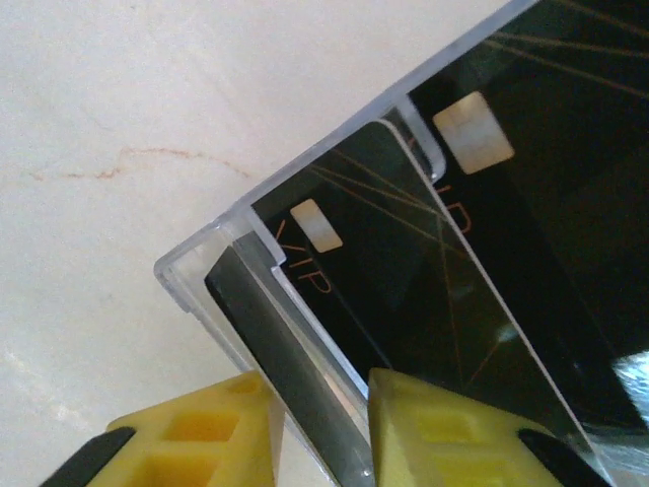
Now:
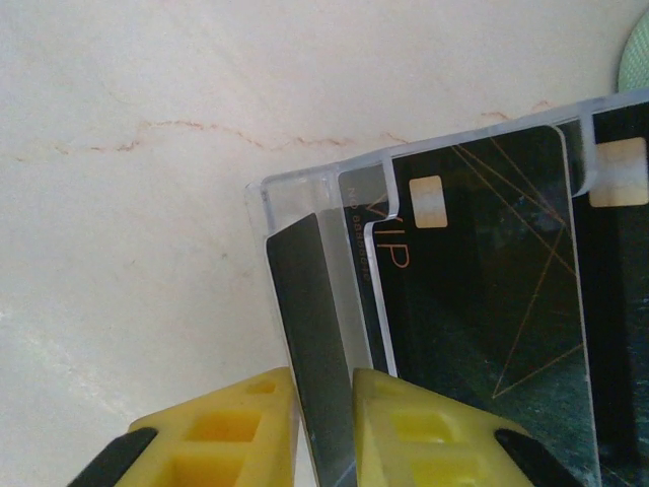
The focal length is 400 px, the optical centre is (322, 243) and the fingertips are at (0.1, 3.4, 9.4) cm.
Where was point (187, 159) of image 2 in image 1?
[168, 188]
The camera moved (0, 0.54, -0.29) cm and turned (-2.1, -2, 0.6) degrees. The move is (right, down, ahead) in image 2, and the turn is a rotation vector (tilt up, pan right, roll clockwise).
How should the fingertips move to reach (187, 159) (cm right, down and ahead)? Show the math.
Same point in image 1: (168, 188)
Lens distortion: small
With the camera's turn undone = (168, 188) rotated by (2.1, 2, -0.6) degrees = (182, 175)
Parallax in y = 175 - 159 = 16 px
Pixels from centre = 175 - 243 = -68 px
Depth = (focal length * move down - pixels from centre * move ahead) / parallax = (400 * 0.54 - (-68) * (-0.29)) / 16 = (216 - 19.72) / 16 = 196.28 / 16 = 12.3 cm
Right of the camera = (x - centre x) * depth / focal length = (187 - 322) * 12.3 / 400 = -4.2 cm
Down from the camera = (y - centre y) * depth / focal length = (159 - 243) * 12.3 / 400 = -2.6 cm
Offset = (right, down, depth) - fingertips = (-4.2, -2.6, 12.3) - (0.1, 3.4, 9.4) = (-4.3, -6.0, 2.9) cm
Would the fingertips close on that exact spot? no
